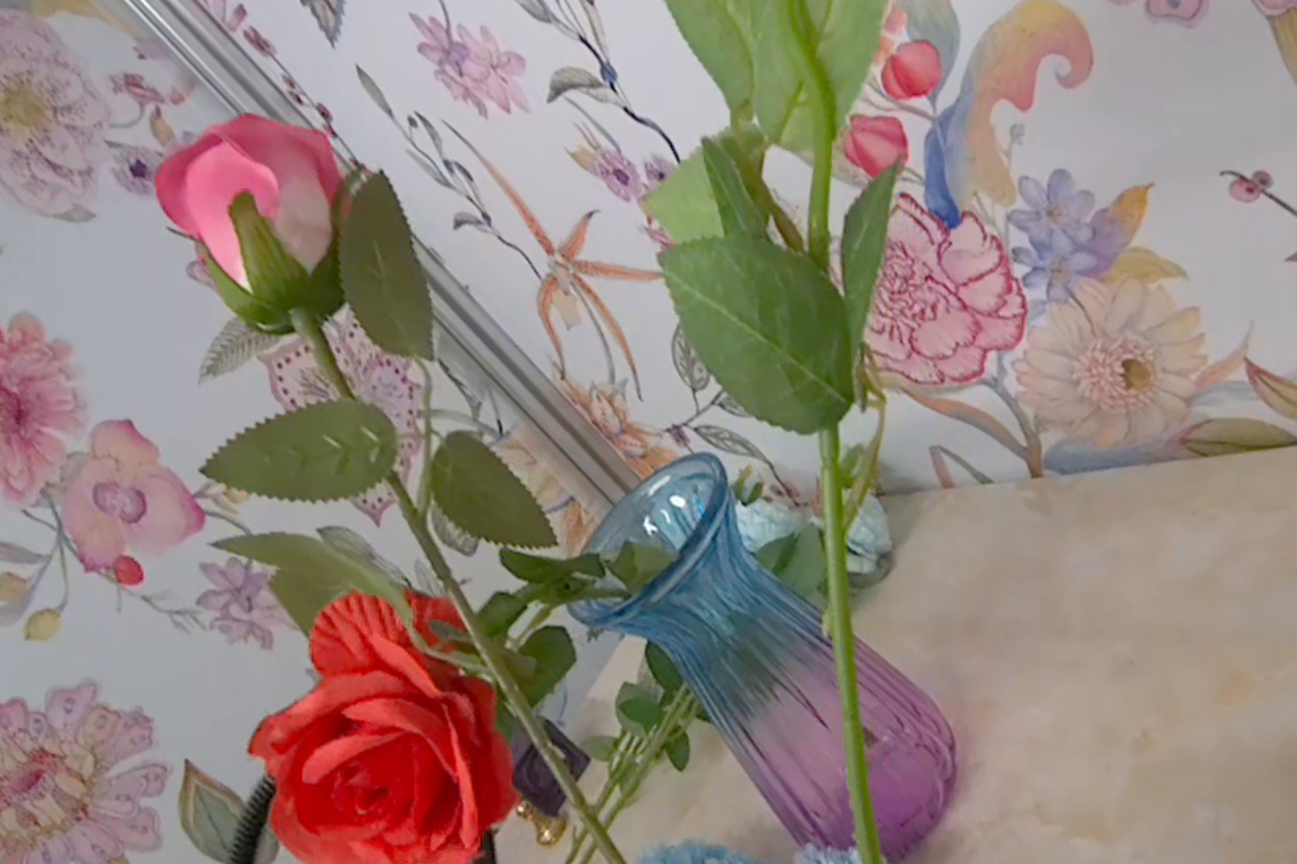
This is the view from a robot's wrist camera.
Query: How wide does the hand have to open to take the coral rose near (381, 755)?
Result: About 6.5 cm
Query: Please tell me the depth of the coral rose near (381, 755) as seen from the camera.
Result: About 32.3 cm
